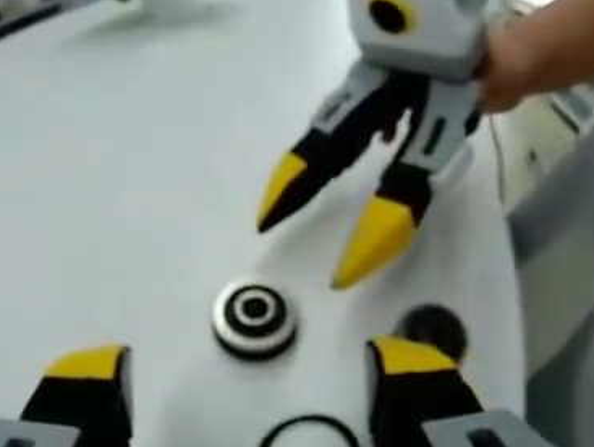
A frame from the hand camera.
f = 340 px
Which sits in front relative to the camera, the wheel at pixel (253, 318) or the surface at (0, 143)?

the wheel at pixel (253, 318)

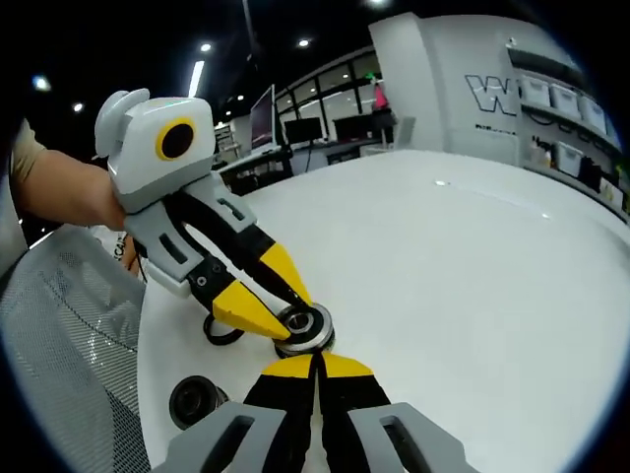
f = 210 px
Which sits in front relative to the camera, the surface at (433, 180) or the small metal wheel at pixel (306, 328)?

the small metal wheel at pixel (306, 328)

